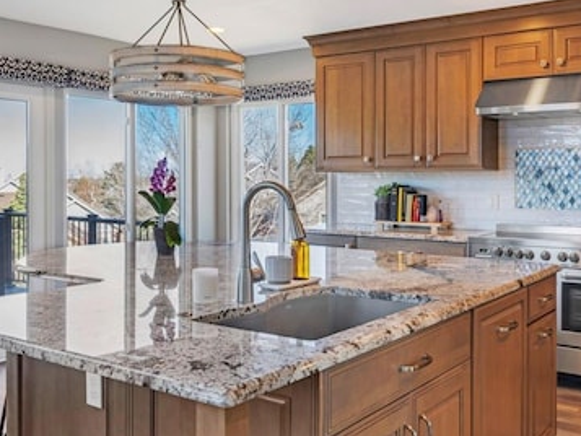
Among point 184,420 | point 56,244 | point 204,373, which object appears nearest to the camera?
point 204,373

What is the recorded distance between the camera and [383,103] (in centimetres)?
521

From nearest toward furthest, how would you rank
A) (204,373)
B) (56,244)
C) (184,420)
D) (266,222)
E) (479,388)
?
(204,373) → (184,420) → (479,388) → (56,244) → (266,222)

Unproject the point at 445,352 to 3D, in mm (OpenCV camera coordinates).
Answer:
(486, 421, 2189)

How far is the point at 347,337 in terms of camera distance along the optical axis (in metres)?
1.75

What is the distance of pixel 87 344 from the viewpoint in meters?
1.69

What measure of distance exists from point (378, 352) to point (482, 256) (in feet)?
9.62

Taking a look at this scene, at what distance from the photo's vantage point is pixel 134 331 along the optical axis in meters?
1.85

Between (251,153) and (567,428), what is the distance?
3.76 m

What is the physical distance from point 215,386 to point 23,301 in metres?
1.11

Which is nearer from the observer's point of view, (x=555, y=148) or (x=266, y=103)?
(x=555, y=148)

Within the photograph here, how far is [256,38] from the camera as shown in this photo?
560 centimetres

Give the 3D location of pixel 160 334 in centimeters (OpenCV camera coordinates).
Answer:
(-35, 31, 181)

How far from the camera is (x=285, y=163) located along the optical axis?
6.28 metres

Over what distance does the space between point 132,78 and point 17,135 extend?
2.27m

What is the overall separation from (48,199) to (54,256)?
1.75m

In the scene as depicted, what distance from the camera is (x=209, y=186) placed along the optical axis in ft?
21.6

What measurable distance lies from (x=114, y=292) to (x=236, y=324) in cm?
54

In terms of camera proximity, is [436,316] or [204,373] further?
[436,316]

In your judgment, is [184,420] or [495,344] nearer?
[184,420]

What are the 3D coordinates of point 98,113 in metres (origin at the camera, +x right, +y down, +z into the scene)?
(-1.59, -0.87, 5.56)

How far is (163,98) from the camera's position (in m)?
3.43

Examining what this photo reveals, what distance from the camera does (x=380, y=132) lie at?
5.25 metres
